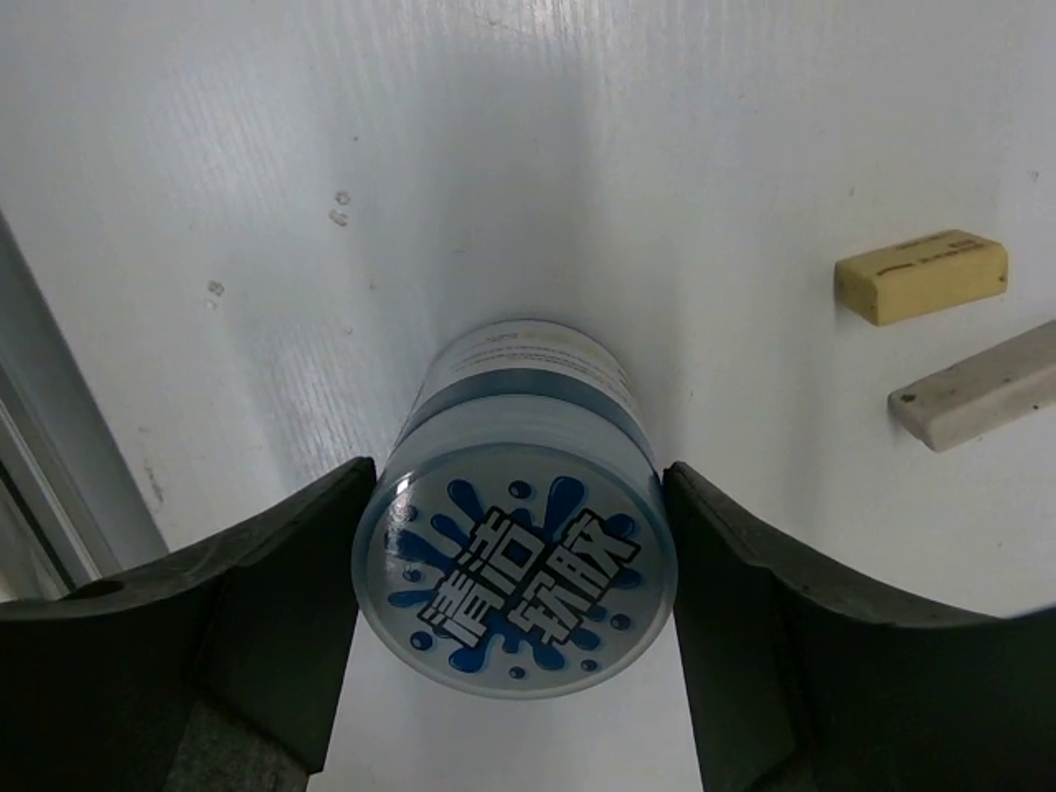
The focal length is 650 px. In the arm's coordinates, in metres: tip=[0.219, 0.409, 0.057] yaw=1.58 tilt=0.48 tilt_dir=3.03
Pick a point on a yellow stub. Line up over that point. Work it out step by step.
Yellow stub: pixel (921, 276)
Where the gripper would land: (517, 474)
Error right in the image ~ 0.098 m
Error up in the image ~ 0.041 m
Image right, in the arm's axes = (cos(yaw), sin(yaw)) = (cos(1.58), sin(1.58)) = (-0.009, 1.000)
Image up, in the arm's axes = (-sin(yaw), cos(yaw)) = (-1.000, -0.009)
Move = error right * image right + error up * image up = 0.098 * (-0.009, 1.000) + 0.041 * (-1.000, -0.009) = (-0.042, 0.098) m
Target = tip + move = (0.219, 0.409) + (-0.042, 0.098) = (0.177, 0.507) m
Length of the move = sqrt((-0.042)**2 + 0.098**2) = 0.107 m
Lined up before the move (within 0.02 m)? 0.107 >= 0.02, so no
